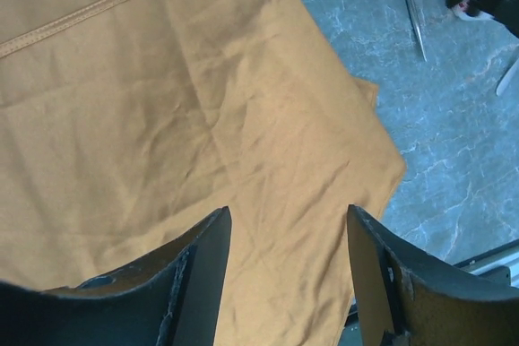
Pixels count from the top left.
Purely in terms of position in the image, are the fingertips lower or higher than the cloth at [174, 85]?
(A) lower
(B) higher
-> A
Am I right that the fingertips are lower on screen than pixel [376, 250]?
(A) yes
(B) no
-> B
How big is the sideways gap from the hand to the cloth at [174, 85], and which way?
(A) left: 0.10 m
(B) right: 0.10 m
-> A
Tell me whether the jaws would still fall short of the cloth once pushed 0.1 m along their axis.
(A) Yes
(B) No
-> A
